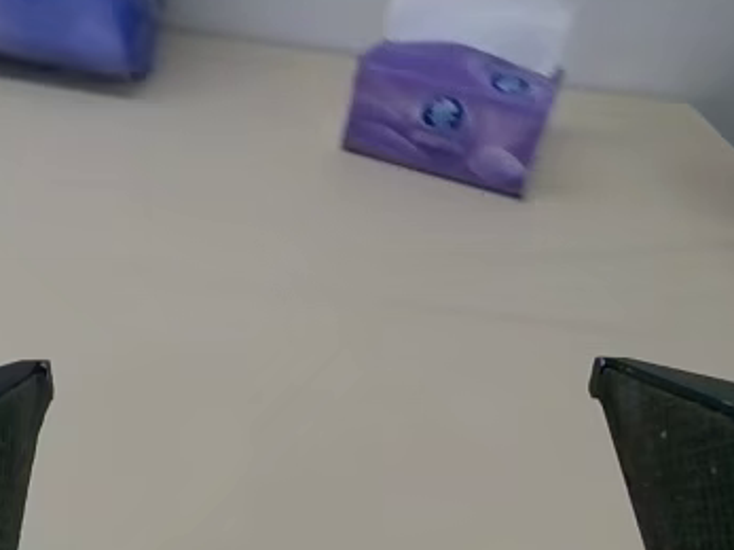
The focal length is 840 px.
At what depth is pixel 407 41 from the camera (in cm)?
54.7

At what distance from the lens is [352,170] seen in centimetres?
51.7

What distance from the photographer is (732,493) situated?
0.082 metres

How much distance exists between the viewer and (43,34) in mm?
517
